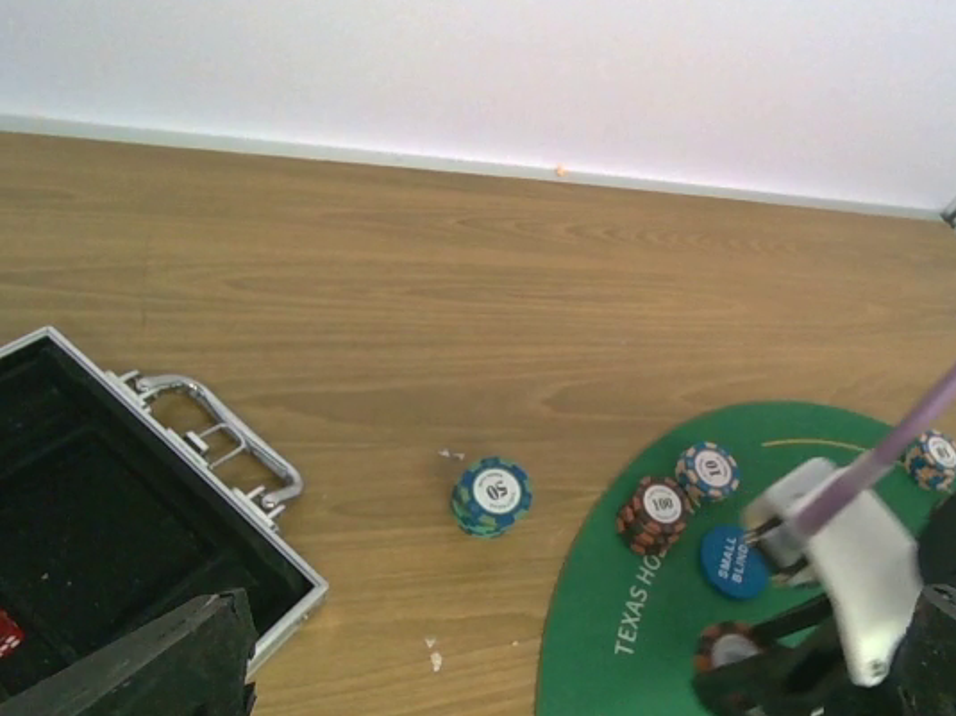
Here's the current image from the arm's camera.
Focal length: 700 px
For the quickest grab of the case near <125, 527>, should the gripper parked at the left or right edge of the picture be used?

Left.

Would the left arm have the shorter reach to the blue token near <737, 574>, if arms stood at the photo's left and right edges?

No.

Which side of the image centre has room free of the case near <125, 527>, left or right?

Right.

